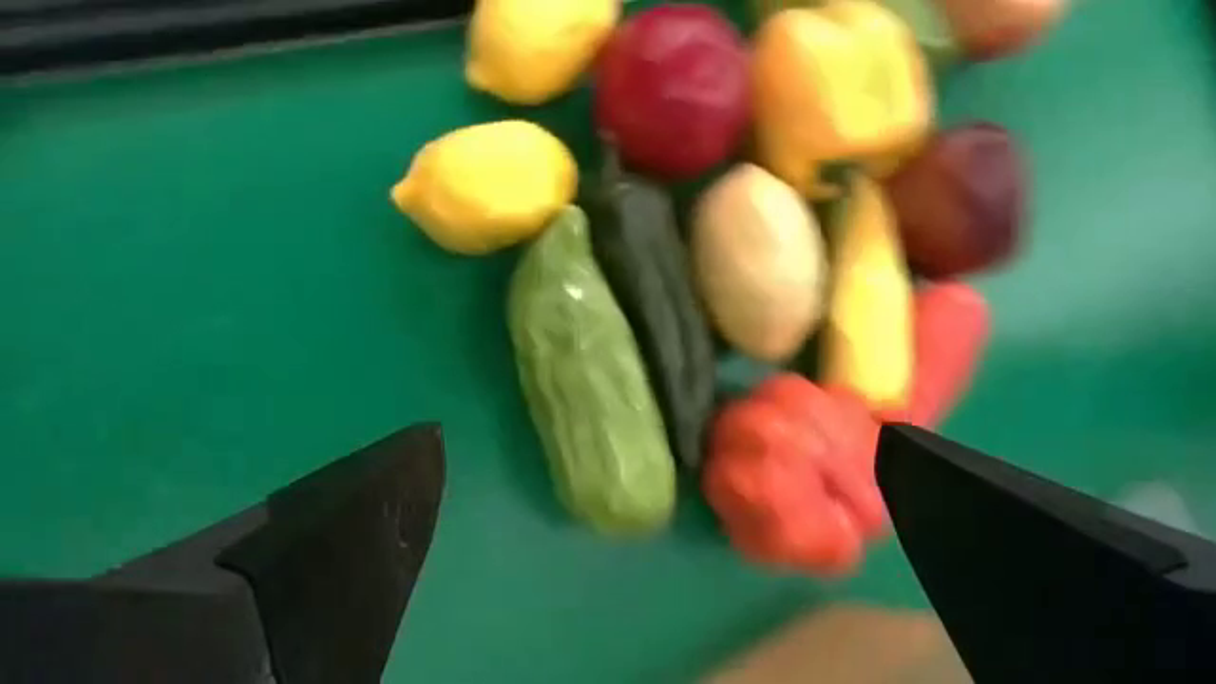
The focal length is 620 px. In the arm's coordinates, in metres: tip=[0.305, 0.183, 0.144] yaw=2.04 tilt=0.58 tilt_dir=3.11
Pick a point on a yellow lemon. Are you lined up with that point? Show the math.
Yellow lemon: at (483, 185)
Going straight down, the gripper lands at: (525, 447)
Gap right in the image ≈ -0.025 m
Gap up in the image ≈ 0.095 m
Image right, in the arm's axes = (cos(yaw), sin(yaw)) = (cos(2.04), sin(2.04)) = (-0.452, 0.892)
Image up, in the arm's axes = (-sin(yaw), cos(yaw)) = (-0.892, -0.452)
Move = gap right * image right + gap up * image up = -0.025 * (-0.452, 0.892) + 0.095 * (-0.892, -0.452) = (-0.073, -0.065) m
Goal = tip + move = (0.305, 0.183) + (-0.073, -0.065) = (0.232, 0.118) m
Distance to move = sqrt((-0.073)^2 + (-0.065)^2) = 0.098 m
Lined up (within 0.02 m)? 0.098 >= 0.02, so no
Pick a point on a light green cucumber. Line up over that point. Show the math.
Light green cucumber: at (584, 371)
Going straight down, the gripper lands at: (525, 447)
Gap right in the image ≈ 0.013 m
Gap up in the image ≈ 0.028 m
Image right, in the arm's axes = (cos(yaw), sin(yaw)) = (cos(2.04), sin(2.04)) = (-0.452, 0.892)
Image up, in the arm's axes = (-sin(yaw), cos(yaw)) = (-0.892, -0.452)
Move = gap right * image right + gap up * image up = 0.013 * (-0.452, 0.892) + 0.028 * (-0.892, -0.452) = (-0.031, -0.001) m
Goal = tip + move = (0.305, 0.183) + (-0.031, -0.001) = (0.274, 0.182) m
Distance to move = sqrt((-0.031)^2 + (-0.001)^2) = 0.031 m
Lined up to begin with (within 0.02 m)? 0.031 >= 0.02, so no
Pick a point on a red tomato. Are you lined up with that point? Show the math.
Red tomato: at (795, 472)
Going straight down, the gripper lands at: (525, 447)
Gap right in the image ≈ 0.096 m
Gap up in the image ≈ -0.009 m
Image right, in the arm's axes = (cos(yaw), sin(yaw)) = (cos(2.04), sin(2.04)) = (-0.452, 0.892)
Image up, in the arm's axes = (-sin(yaw), cos(yaw)) = (-0.892, -0.452)
Move = gap right * image right + gap up * image up = 0.096 * (-0.452, 0.892) + (-0.009) * (-0.892, -0.452) = (-0.035, 0.090) m
Goal = tip + move = (0.305, 0.183) + (-0.035, 0.090) = (0.270, 0.273) m
Distance to move = sqrt((-0.035)^2 + 0.090^2) = 0.097 m
Lined up (within 0.02 m)? 0.097 >= 0.02, so no
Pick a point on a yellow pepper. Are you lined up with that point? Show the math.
Yellow pepper: at (835, 80)
Going straight down, the gripper lands at: (525, 447)
Gap right in the image ≈ 0.111 m
Gap up in the image ≈ 0.147 m
Image right, in the arm's axes = (cos(yaw), sin(yaw)) = (cos(2.04), sin(2.04)) = (-0.452, 0.892)
Image up, in the arm's axes = (-sin(yaw), cos(yaw)) = (-0.892, -0.452)
Move = gap right * image right + gap up * image up = 0.111 * (-0.452, 0.892) + 0.147 * (-0.892, -0.452) = (-0.181, 0.033) m
Goal = tip + move = (0.305, 0.183) + (-0.181, 0.033) = (0.124, 0.216) m
Distance to move = sqrt((-0.181)^2 + 0.033^2) = 0.184 m
Lined up (within 0.02 m)? 0.184 >= 0.02, so no
